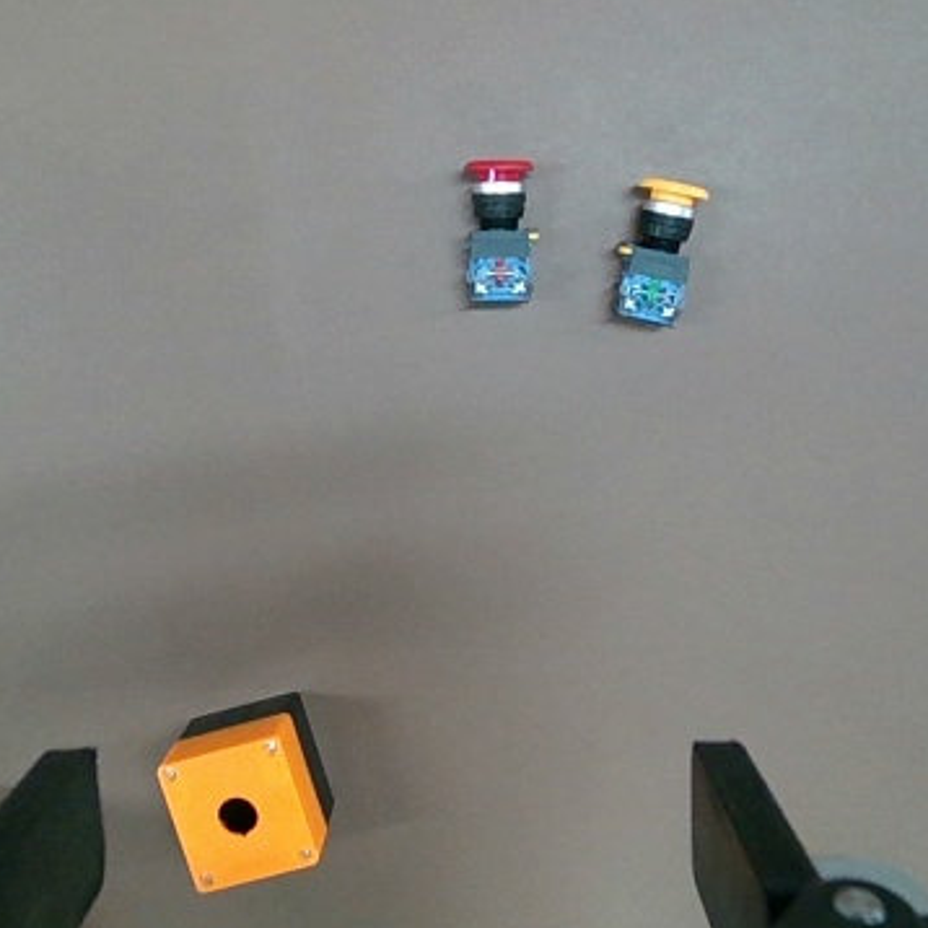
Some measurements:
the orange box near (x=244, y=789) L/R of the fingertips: Left.
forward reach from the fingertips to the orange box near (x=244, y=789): 0.361 m.
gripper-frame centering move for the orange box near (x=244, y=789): 0.104 m to the left, then 0.196 m down.
